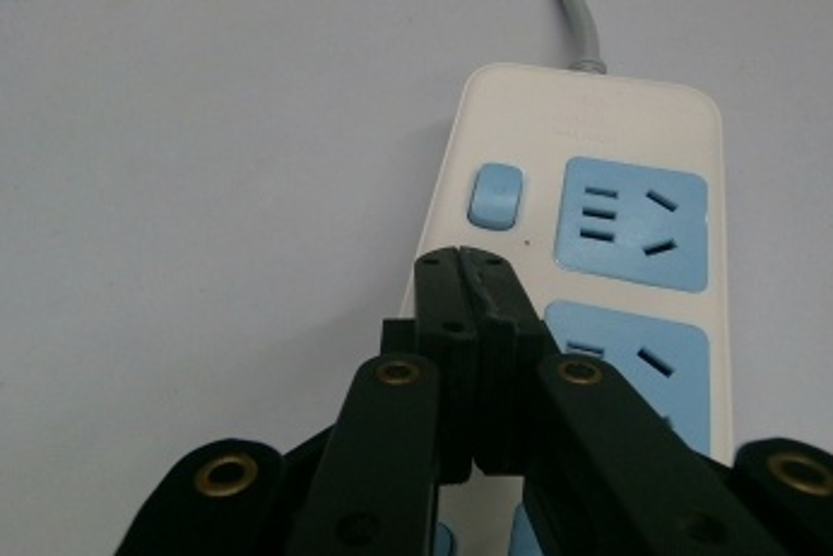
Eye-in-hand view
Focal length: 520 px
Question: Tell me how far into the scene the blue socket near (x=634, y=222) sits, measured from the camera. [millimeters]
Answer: 123 mm.

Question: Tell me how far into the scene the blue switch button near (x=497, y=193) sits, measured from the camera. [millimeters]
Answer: 127 mm.

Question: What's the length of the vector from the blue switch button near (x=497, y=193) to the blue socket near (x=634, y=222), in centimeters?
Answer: 3.3 cm.

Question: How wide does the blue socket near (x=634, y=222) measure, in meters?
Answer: 0.034 m.

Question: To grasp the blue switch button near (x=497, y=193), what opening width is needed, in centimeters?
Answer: 1.1 cm.

